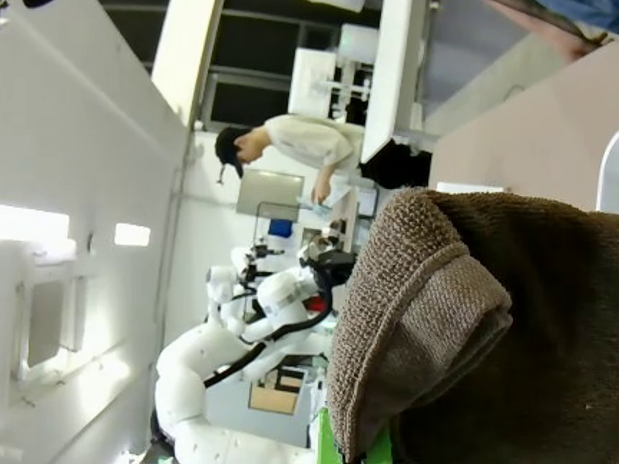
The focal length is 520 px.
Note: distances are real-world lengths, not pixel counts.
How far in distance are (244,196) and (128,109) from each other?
2151mm

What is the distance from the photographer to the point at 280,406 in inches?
129.82

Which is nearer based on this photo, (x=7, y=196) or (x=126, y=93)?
(x=7, y=196)

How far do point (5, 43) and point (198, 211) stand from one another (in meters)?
4.000

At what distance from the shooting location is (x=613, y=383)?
0.141 meters

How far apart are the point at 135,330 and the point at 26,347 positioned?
2217 millimetres

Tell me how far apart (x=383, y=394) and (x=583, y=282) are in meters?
0.074

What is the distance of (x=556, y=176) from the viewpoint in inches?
24.96

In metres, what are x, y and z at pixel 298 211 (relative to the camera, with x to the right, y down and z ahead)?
(-0.124, -0.239, 5.969)

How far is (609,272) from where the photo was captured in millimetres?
143

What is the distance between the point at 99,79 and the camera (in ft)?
11.028

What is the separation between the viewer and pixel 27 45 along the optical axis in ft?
7.652

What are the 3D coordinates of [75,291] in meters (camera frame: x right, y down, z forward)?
(-1.620, 0.380, 3.355)

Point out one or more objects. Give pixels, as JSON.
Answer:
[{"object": "brown towel", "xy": [506, 344]}]

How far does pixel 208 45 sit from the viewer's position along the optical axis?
20.040ft

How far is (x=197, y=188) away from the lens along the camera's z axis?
19.945 ft

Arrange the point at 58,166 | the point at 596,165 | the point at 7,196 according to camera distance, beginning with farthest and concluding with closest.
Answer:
the point at 58,166 > the point at 7,196 > the point at 596,165

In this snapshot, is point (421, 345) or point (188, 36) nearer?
point (421, 345)
